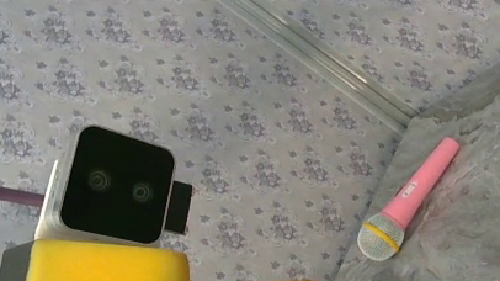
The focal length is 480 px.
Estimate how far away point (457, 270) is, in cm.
45.5
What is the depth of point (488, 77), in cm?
65.8
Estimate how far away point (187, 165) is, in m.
0.737
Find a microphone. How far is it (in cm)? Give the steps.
Location: (382, 234)
Edges: (364, 254), (447, 167)
Apparent span = √((447 − 364)² + (254 − 167)²) = 120 px
True span ≈ 15.0 cm
Depth = focal length × true span ÷ apparent span = 480 × 15.0 ÷ 120 = 60.0 cm
